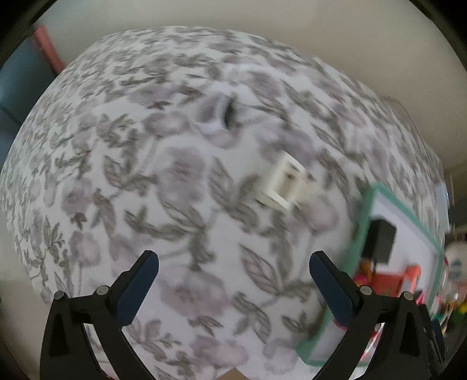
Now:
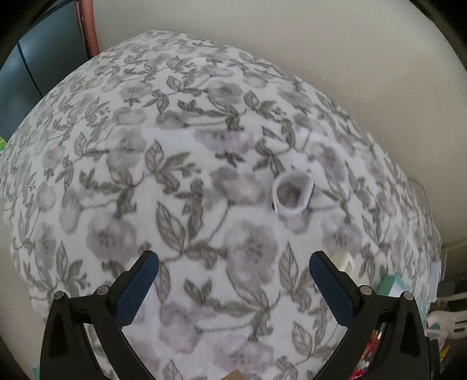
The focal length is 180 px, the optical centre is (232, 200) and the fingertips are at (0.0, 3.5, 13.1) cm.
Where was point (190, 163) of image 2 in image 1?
[127, 120]
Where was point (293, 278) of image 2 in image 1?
[227, 191]
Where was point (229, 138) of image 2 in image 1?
[157, 91]
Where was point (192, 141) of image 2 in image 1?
[128, 104]
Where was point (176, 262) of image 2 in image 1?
[117, 197]
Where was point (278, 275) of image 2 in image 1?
[209, 190]
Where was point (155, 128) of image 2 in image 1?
[103, 104]
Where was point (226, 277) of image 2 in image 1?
[157, 200]
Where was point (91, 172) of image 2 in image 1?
[62, 155]
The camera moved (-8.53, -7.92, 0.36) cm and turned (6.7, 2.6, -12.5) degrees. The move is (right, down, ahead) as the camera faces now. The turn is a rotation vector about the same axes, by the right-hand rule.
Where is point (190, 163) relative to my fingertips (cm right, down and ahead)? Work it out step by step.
Match in image 1: (127, 120)
Lens distortion: too large to triangulate
Depth by eye ≈ 21.5 cm
Right of the camera ≈ -5.2 cm
Down from the camera ≈ -4.6 cm
From the fingertips = (right, down, depth) - fingertips = (-5.2, -4.6, 21.5) - (0.0, 3.5, 13.1) = (-5.2, -8.1, 8.4) cm
Between the fingers? no
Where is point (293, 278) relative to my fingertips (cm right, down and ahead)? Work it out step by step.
Match in image 1: (227, 191)
Lens distortion: too large to triangulate
Depth by eye ≈ 18.8 cm
Right of the camera ≈ 7.1 cm
Down from the camera ≈ 9.1 cm
From the fingertips = (right, down, depth) - fingertips = (7.1, 9.1, 18.8) - (0.0, 3.5, 13.1) = (7.1, 5.6, 5.7) cm
Between the fingers? no
